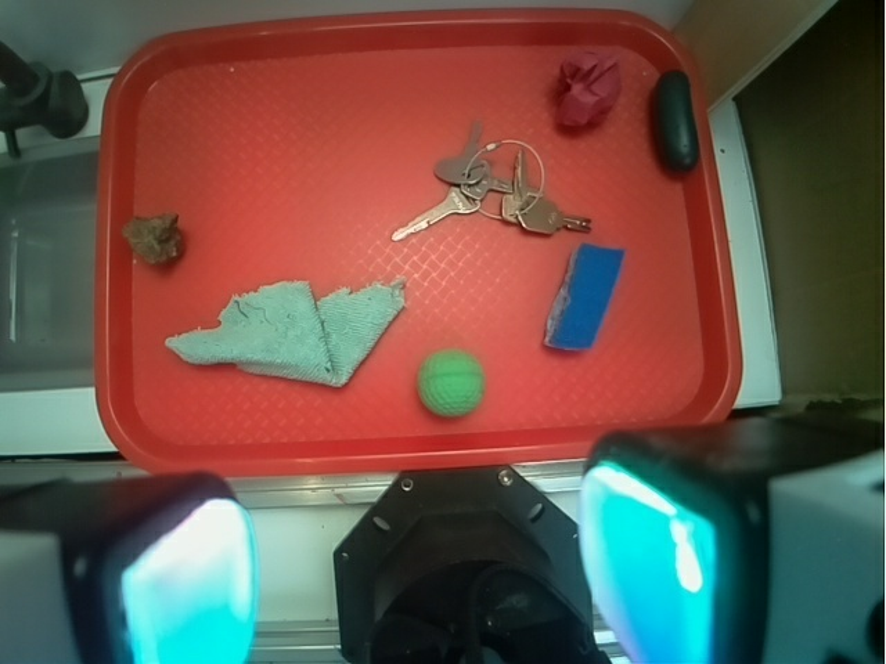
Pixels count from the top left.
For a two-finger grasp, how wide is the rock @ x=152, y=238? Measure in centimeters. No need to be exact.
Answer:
Just about 3 cm.
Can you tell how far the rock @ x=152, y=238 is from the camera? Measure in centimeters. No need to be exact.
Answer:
Approximately 27 cm.
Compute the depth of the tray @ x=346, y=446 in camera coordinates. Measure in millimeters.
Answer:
It's roughly 286 mm from the lens.
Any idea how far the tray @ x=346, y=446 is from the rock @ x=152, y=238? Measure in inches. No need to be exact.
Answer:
Around 7 in, point to point.
